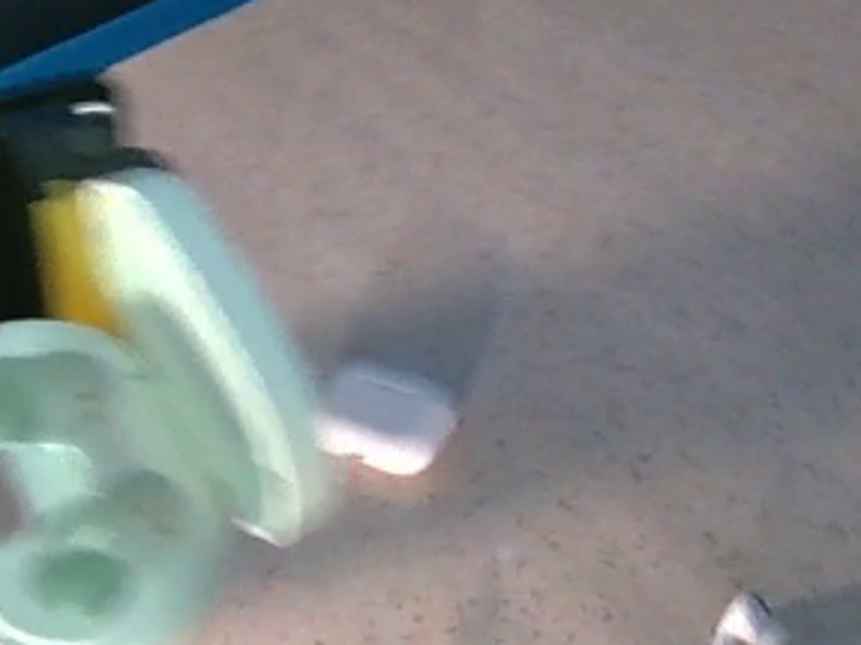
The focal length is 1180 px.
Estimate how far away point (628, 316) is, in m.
0.53
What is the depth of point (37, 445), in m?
0.17
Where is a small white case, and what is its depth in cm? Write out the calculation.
Position in the image: (388, 412)
Edges: (371, 465), (400, 373)
Size in pixels = √((400 - 371)² + (465 - 373)²) = 96 px
Real size ≈ 4.1 cm
Distance = focal length · real size / size in pixels = 1180 · 4.1 / 96 = 50.4 cm
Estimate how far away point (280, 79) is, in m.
0.72
